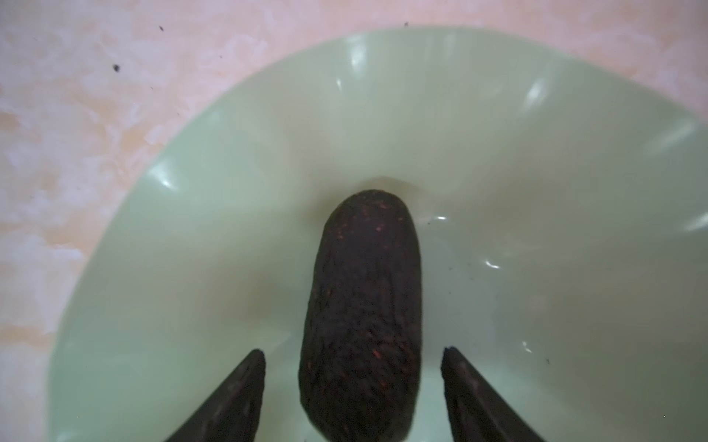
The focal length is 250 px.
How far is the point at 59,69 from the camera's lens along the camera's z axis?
5.82 inches

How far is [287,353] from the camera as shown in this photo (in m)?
0.123

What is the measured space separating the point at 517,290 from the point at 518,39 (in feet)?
0.451

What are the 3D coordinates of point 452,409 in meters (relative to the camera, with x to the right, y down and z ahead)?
(0.034, 0.060, 0.085)

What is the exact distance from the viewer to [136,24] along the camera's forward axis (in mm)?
151

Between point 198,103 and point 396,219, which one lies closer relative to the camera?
point 396,219

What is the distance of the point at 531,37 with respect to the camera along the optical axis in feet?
0.488

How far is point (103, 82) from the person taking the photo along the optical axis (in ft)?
0.482

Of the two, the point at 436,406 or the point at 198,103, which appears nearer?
the point at 436,406

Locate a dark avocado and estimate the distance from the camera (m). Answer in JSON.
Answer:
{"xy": [361, 318], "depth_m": 0.088}

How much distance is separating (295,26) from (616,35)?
0.636ft

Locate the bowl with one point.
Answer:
[229, 192]

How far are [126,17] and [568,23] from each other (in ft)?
0.884

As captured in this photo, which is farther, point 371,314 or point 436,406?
point 436,406

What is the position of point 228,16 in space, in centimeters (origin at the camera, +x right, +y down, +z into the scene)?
(-7.5, -11.7, 15.2)

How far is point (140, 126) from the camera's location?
0.472 ft

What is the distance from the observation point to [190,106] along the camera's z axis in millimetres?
145

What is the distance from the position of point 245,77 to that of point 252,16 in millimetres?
38

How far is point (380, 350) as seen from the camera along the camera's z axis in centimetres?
8.4
